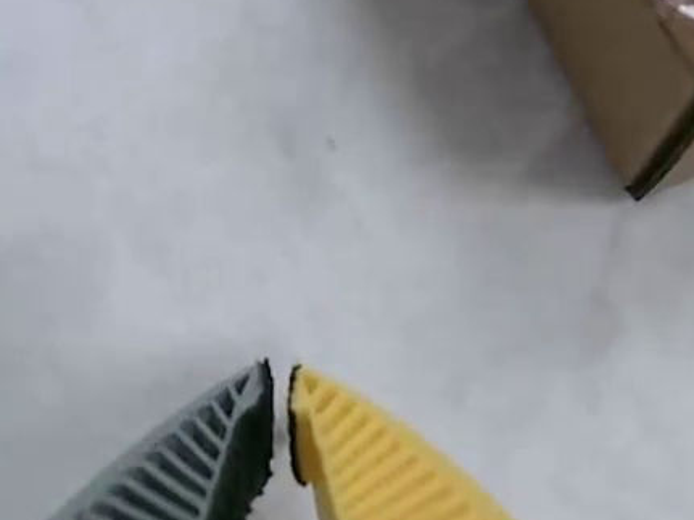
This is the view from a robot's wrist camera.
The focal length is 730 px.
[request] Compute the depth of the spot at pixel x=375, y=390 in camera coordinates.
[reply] approx. 14.1 cm
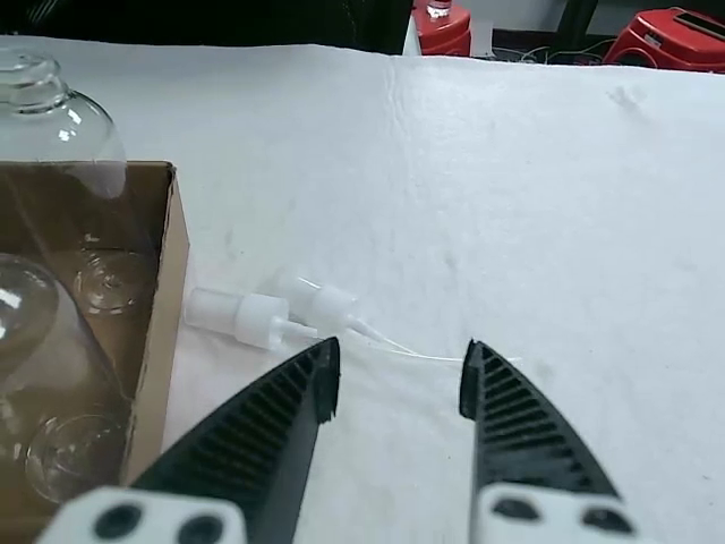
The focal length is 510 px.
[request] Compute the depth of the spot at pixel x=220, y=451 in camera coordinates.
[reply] approx. 9.3 cm
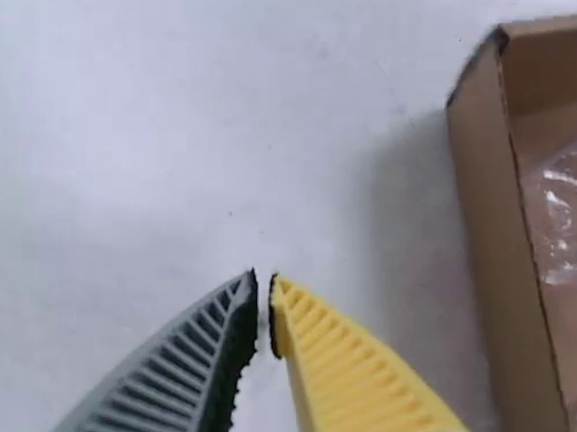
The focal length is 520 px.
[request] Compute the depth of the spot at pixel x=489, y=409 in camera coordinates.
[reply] approx. 15.9 cm
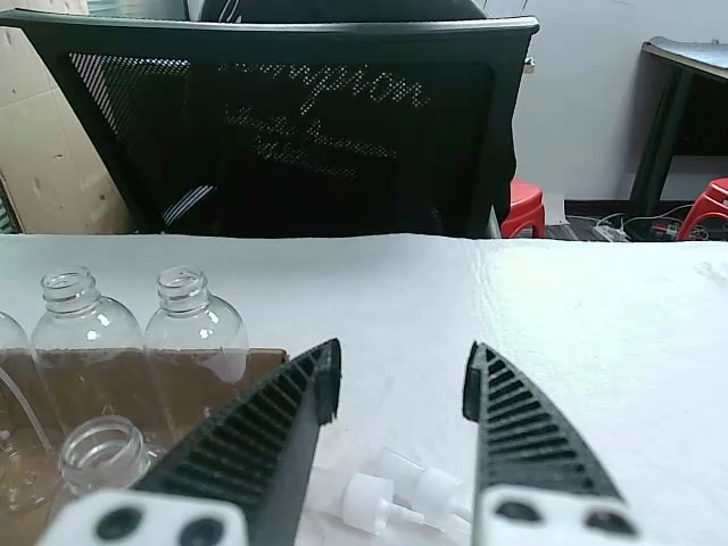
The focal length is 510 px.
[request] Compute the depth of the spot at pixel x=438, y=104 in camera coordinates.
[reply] approx. 54.2 cm
